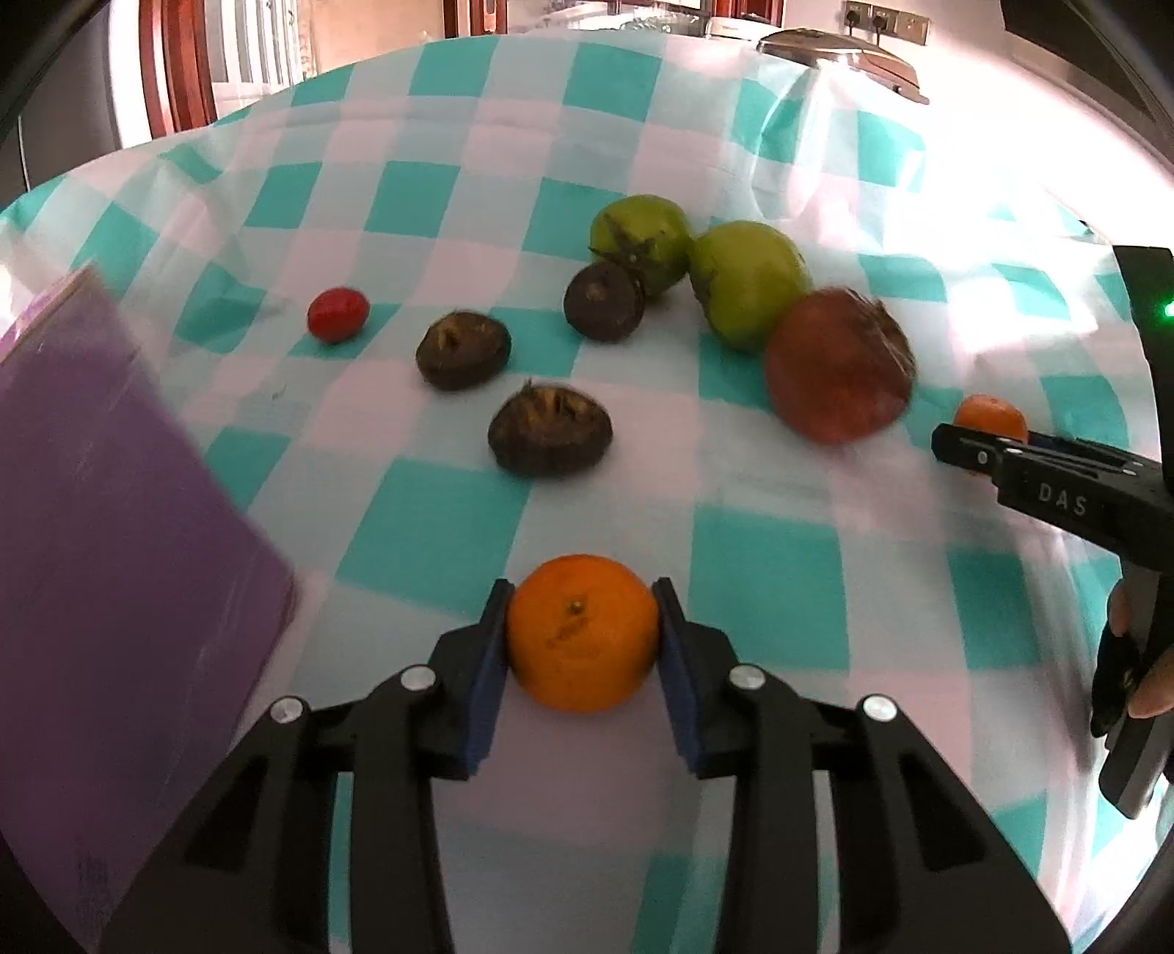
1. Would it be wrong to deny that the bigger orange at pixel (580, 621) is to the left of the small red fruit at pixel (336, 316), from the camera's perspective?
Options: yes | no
no
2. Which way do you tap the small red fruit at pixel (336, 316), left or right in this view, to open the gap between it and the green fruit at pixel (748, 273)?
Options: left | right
left
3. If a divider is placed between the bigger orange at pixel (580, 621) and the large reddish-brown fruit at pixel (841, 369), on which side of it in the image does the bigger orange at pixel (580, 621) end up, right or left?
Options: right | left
left
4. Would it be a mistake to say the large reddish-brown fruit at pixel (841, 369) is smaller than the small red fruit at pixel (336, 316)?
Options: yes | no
yes
